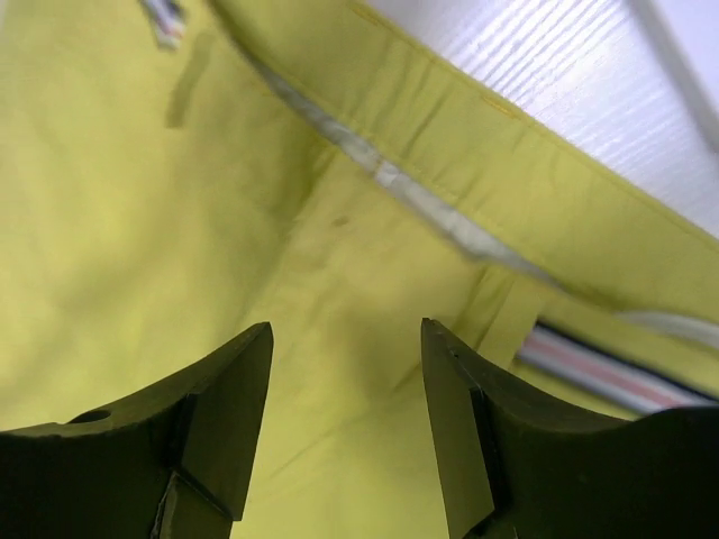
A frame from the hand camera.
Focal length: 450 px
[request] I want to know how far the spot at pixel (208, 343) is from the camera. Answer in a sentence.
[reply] That's 25.8cm.
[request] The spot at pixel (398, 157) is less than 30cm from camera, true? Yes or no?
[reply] Yes
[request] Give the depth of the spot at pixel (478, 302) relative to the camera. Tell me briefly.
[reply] Maybe 18.4cm.
